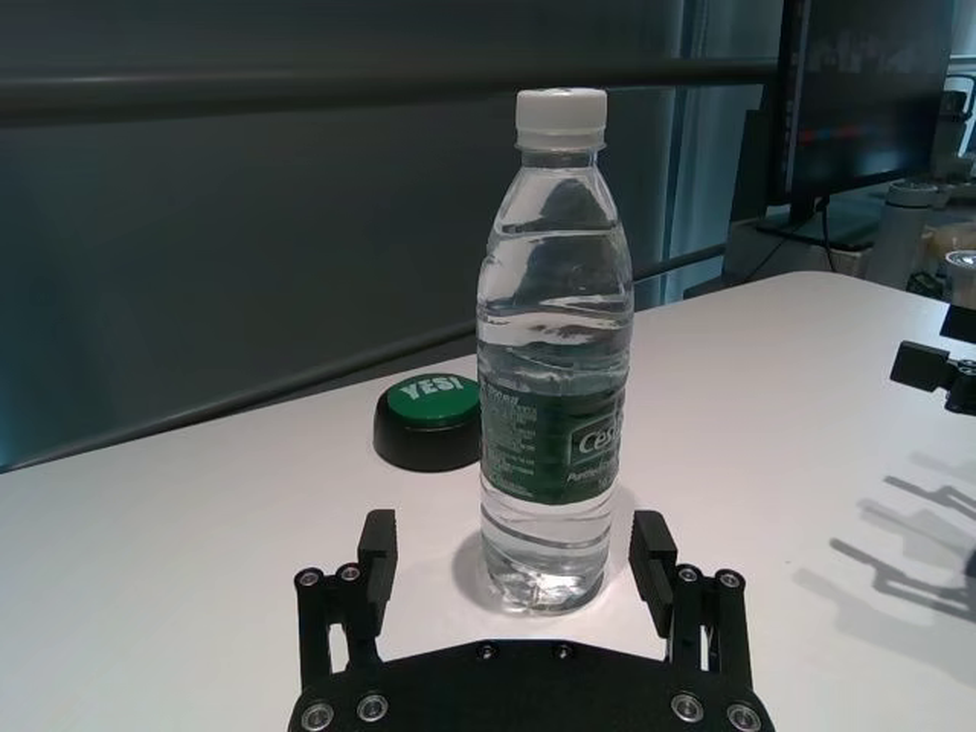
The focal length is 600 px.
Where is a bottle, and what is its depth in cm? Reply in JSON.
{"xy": [557, 281], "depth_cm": 21.0}
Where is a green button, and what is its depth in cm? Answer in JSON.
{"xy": [432, 400], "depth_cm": 38.0}
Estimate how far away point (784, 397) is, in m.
0.446
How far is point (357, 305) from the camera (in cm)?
92.7
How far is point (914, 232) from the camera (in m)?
0.926
